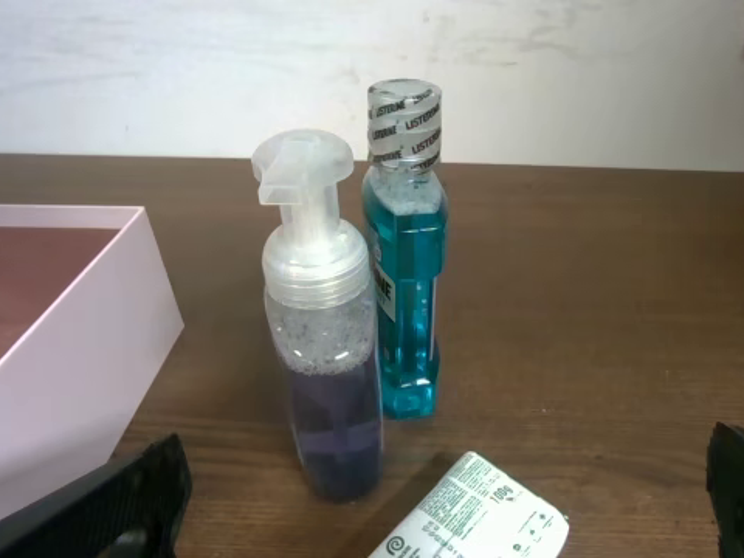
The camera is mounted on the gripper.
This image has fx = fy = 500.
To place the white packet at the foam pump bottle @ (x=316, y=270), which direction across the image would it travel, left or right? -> left
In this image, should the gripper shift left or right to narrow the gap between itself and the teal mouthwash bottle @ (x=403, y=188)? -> left
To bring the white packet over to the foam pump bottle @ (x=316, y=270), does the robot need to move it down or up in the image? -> up
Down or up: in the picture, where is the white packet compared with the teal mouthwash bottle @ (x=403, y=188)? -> down
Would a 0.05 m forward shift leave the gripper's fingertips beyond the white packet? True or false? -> False
